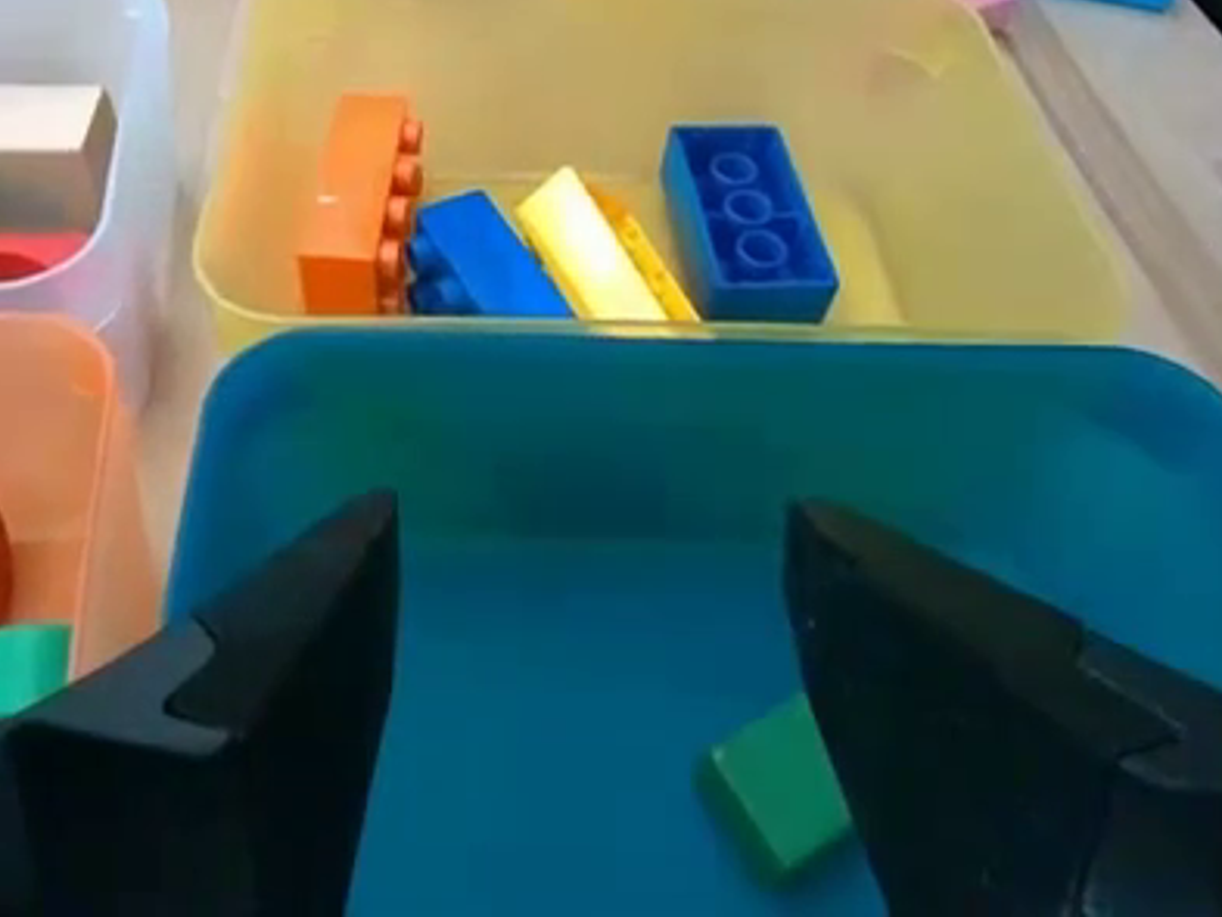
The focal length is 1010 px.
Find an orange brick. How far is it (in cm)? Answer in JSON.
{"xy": [359, 206], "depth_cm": 25.1}
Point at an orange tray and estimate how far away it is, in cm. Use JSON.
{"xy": [110, 424], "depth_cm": 17.0}
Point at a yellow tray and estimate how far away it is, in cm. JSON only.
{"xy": [1027, 144], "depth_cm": 23.8}
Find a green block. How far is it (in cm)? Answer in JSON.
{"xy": [778, 791], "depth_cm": 18.9}
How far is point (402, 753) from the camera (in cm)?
20.1
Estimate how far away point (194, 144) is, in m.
0.32
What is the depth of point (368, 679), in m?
0.09
